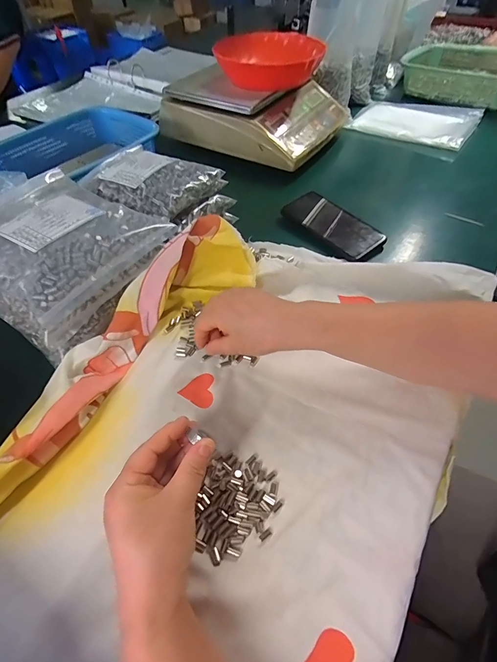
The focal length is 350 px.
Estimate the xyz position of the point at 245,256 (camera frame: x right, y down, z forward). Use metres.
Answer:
(-0.004, -0.100, 0.468)

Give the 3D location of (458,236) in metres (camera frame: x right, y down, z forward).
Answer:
(0.332, -0.150, 0.547)

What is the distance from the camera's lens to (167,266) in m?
0.412

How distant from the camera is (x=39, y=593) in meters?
0.264

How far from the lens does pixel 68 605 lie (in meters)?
0.261

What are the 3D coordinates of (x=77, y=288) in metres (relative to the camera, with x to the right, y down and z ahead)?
(-0.176, -0.043, 0.356)

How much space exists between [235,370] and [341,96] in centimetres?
75.6

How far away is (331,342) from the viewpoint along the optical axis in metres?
0.322

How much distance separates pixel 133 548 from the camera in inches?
8.71

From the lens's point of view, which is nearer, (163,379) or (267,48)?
(163,379)

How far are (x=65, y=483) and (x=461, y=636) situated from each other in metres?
0.467

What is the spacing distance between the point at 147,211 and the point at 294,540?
402mm

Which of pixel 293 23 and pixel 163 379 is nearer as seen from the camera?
pixel 163 379

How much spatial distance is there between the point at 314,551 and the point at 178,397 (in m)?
0.192

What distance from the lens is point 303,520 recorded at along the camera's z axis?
29.3cm

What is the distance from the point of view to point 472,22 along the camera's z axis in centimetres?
116.0

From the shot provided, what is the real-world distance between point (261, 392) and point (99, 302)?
0.209m

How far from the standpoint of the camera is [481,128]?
75.6cm

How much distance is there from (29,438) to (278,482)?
21.7cm

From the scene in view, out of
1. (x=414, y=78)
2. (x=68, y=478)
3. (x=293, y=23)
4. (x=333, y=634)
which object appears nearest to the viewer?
(x=333, y=634)

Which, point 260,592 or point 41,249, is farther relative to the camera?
point 41,249

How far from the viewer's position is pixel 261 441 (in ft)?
1.110

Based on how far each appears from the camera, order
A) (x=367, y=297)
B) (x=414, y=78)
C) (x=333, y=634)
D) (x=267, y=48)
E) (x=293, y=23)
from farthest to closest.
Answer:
(x=293, y=23), (x=414, y=78), (x=267, y=48), (x=367, y=297), (x=333, y=634)
